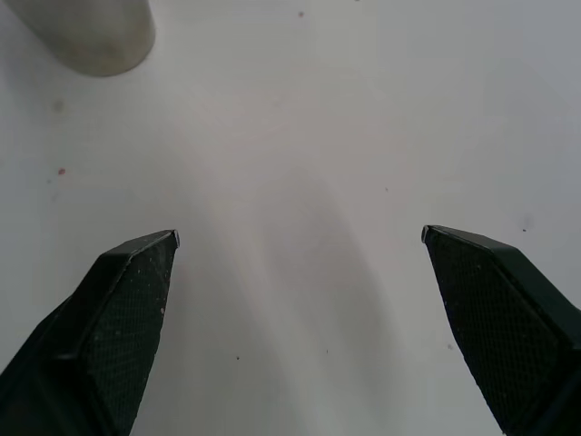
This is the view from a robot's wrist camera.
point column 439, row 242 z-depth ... 3.8 inches
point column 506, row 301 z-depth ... 2.7 inches
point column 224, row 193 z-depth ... 5.6 inches
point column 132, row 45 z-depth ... 5.9 inches
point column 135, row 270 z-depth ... 2.9 inches
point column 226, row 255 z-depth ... 5.4 inches
